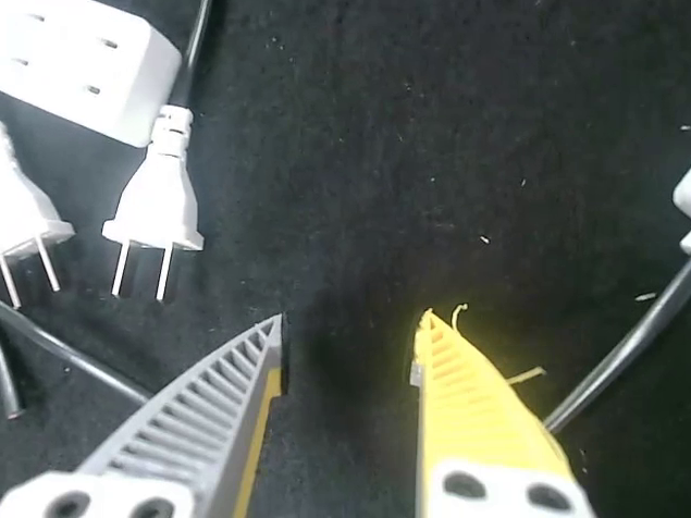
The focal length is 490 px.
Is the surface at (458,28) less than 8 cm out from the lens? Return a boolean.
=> False
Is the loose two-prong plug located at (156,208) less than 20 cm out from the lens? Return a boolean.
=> True
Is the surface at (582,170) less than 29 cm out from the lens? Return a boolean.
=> True
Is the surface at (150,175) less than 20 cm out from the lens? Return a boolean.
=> True
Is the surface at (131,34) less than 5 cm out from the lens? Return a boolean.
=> False
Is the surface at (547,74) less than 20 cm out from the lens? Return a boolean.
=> True
